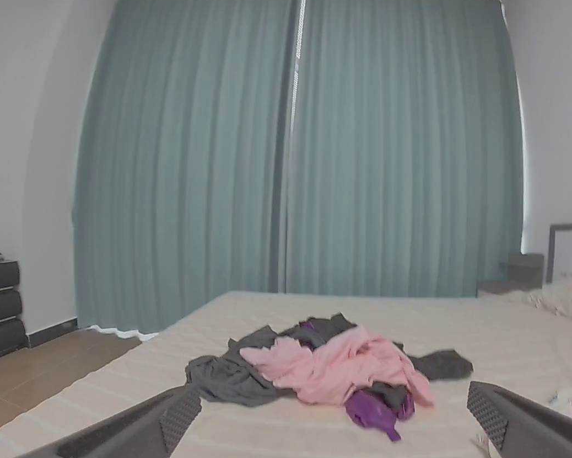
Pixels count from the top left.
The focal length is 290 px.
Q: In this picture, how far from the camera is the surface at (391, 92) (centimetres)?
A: 174.9 cm.
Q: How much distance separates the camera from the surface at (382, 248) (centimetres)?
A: 173.3 cm.
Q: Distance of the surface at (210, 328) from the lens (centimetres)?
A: 93.8 cm.
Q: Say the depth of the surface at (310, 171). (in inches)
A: 70.3 in.
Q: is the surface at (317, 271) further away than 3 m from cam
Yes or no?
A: No.
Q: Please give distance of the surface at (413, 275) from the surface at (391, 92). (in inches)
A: 48.8 in.
